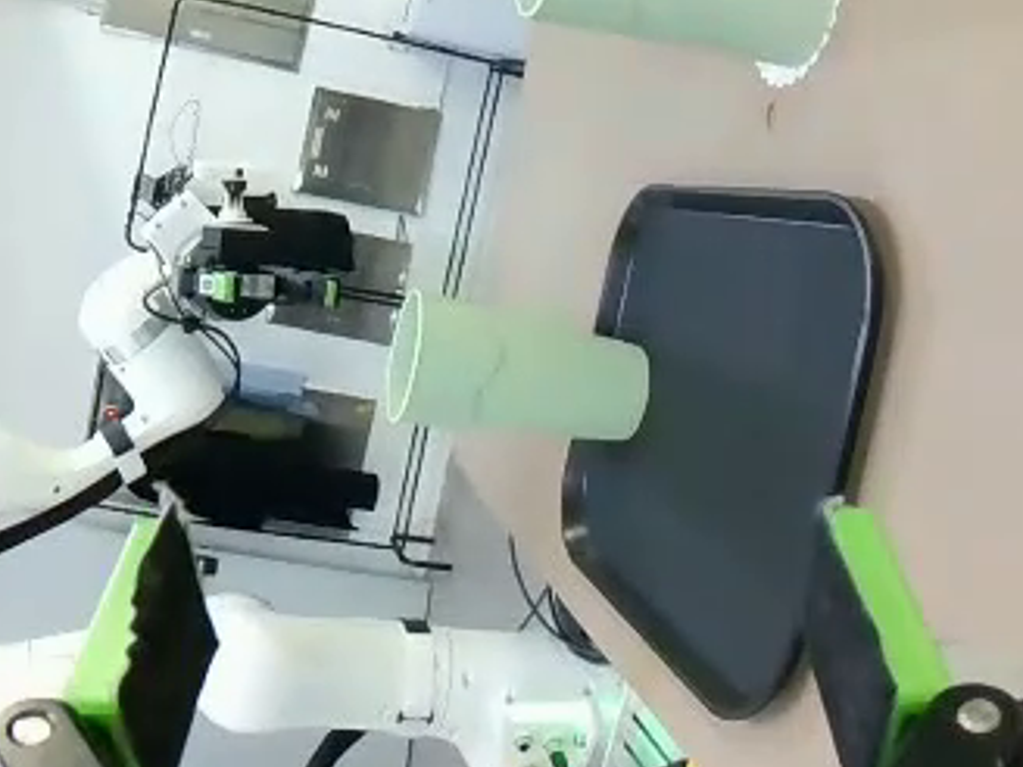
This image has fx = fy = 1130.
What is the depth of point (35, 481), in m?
1.026
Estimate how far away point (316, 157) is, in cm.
429.0
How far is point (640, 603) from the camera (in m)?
0.657
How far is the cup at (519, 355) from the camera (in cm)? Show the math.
Actual size ≈ 7.3 cm
Edges: (513, 426), (523, 311)
Apparent size = sqrt((523 - 513)^2 + (426 - 311)^2) = 115 px
Depth = focal length * actual size / apparent size = 1130 * 7.3 / 115 = 71.7 cm
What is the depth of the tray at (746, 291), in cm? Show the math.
Actual size ≈ 26.4 cm
Edges: (671, 664), (768, 194)
Apparent size = sqrt((768 - 671)^2 + (664 - 194)^2) = 480 px
Depth = focal length * actual size / apparent size = 1130 * 26.4 / 480 = 62.1 cm
